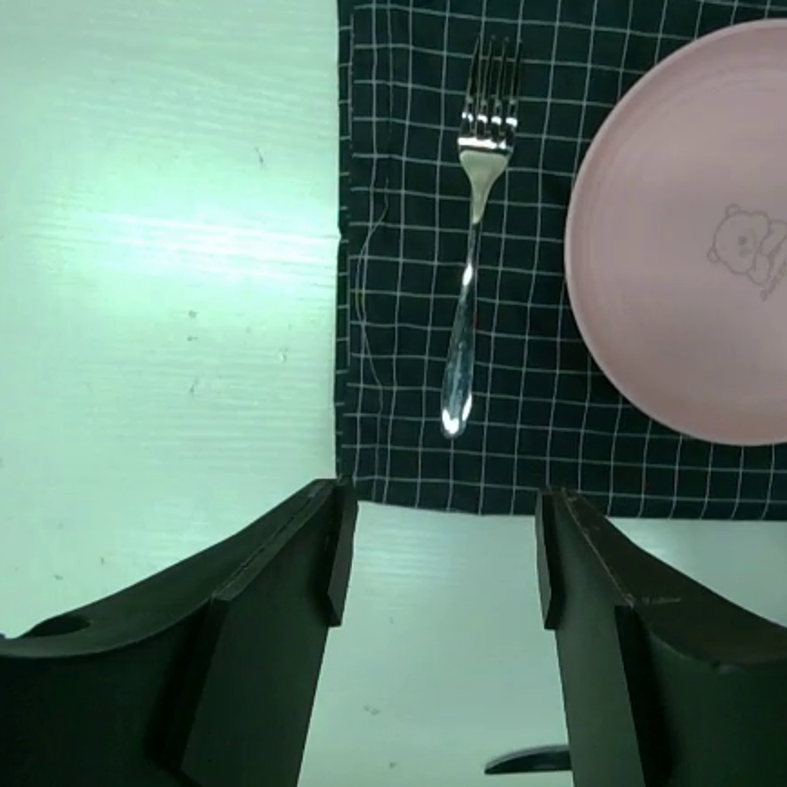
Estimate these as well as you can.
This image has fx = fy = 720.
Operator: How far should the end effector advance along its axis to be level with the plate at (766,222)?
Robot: 22.6 centimetres ahead.
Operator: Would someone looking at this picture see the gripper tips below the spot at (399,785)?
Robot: No.
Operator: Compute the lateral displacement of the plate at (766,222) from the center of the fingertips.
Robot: Roughly 15.5 centimetres to the right.
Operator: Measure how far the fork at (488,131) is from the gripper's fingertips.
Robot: Looks like 24.3 centimetres.
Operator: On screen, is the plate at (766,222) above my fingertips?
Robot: Yes.
